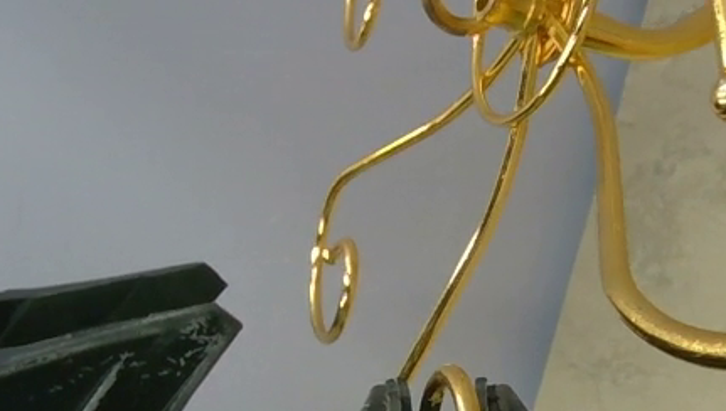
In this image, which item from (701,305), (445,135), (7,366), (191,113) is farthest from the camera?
(445,135)

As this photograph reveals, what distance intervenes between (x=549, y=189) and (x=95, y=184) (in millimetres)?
376

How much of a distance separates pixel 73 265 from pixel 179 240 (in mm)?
72

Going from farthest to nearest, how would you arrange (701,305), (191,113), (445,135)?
1. (445,135)
2. (191,113)
3. (701,305)

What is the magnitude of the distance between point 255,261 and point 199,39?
0.553ft

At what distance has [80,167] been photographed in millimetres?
535

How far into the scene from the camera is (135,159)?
0.546 m

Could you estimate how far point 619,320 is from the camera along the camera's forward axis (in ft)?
1.872

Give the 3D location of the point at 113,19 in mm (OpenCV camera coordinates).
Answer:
(-168, -127, 535)

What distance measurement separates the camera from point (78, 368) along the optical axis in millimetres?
212

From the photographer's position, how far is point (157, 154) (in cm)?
55.1

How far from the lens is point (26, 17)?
1.699 ft

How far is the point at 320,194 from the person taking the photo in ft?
1.946

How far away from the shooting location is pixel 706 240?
20.14 inches

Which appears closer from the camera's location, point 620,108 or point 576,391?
point 576,391

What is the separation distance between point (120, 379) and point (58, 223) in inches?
13.69

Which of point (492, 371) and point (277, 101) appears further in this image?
point (492, 371)

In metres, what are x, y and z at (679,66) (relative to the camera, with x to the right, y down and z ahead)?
(0.264, -0.117, 0.588)

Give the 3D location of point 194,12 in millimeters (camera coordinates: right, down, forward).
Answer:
(-118, -138, 553)

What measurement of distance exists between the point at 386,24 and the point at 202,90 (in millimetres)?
155

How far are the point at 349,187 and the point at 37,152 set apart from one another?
0.221 metres

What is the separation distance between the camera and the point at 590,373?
1.918ft

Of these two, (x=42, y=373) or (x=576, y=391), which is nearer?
(x=42, y=373)
